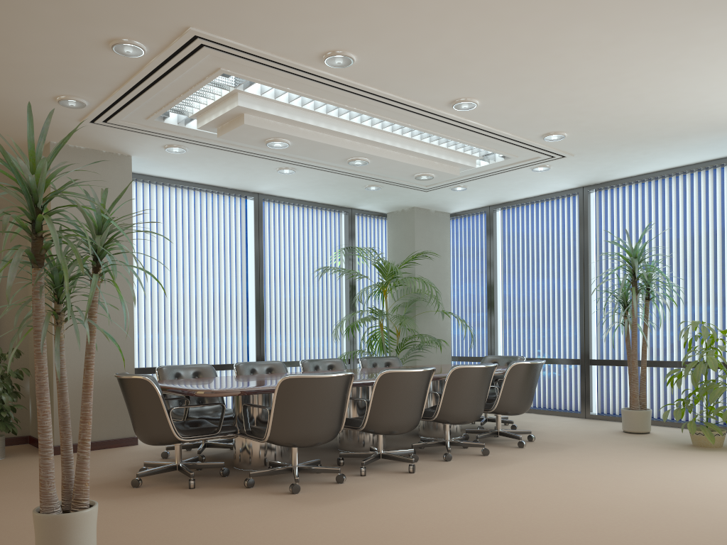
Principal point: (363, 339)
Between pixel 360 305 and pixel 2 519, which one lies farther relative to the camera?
pixel 360 305

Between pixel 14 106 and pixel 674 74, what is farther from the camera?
pixel 14 106

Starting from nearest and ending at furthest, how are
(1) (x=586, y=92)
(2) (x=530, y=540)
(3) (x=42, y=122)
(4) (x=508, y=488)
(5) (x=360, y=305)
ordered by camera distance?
1. (2) (x=530, y=540)
2. (4) (x=508, y=488)
3. (1) (x=586, y=92)
4. (3) (x=42, y=122)
5. (5) (x=360, y=305)

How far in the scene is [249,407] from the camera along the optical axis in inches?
207

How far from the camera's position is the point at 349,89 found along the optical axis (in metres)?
4.83

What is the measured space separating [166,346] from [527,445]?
435 cm

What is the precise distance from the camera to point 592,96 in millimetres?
5074

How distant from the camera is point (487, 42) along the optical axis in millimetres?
4126

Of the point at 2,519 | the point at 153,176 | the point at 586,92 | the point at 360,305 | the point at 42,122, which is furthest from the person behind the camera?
the point at 360,305

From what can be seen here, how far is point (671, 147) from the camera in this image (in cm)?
652

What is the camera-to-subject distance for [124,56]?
421 centimetres

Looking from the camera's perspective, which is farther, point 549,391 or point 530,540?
point 549,391

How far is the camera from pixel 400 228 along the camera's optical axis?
9578 millimetres

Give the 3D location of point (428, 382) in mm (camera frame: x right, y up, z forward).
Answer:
(541, -364, 5209)

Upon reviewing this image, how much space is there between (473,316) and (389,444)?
3933mm

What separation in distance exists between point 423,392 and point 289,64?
2691 mm

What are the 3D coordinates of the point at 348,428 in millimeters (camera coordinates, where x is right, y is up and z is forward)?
(-119, -738, 5137)

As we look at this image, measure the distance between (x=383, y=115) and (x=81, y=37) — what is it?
2.46 meters

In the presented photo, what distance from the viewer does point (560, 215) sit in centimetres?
858

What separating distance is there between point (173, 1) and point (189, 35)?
1.20 ft

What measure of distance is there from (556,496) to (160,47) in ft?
13.2

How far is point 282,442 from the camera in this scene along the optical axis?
4.50 meters

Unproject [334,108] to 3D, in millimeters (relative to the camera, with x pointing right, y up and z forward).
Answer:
(-244, 1957, 5322)
